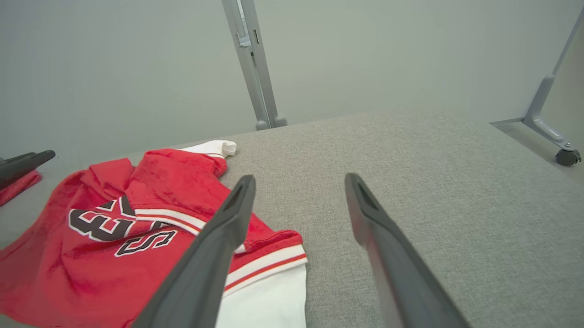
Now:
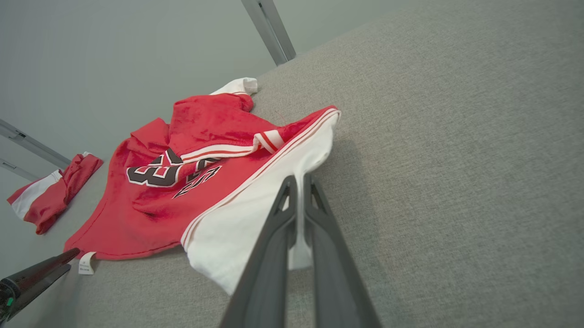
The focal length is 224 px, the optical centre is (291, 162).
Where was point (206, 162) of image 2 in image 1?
[162, 224]
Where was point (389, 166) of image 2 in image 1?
[342, 280]
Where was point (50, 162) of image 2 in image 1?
out of view
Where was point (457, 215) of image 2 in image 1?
out of view
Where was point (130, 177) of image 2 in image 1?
[72, 222]
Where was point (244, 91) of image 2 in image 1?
[221, 153]
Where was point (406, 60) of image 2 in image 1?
[372, 170]
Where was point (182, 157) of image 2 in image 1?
[137, 212]
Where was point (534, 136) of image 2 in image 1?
[464, 281]
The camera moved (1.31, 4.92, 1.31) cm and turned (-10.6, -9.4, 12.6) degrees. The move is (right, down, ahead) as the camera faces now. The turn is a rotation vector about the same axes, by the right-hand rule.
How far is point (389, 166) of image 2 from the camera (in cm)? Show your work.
In image 1: (342, 280)
Lens distortion: small
Corrected for the turn = (342, 280) rotated by (10.6, 9.4, -12.6) degrees = (397, 219)
Parallax in y = 219 - 166 = 53 px
Pixels from centre = 219 - 162 = 57 px
Depth = (focal length * move down - pixels from centre * move ahead) / parallax = (224 * 4.92 - 57 * 1.31) / 53 = (1102.08 - 74.67) / 53 = 1027.41 / 53 = 19.4 cm
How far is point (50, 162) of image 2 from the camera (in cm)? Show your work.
In image 1: out of view, so can't triangulate
Depth by eye: about 88.6 cm
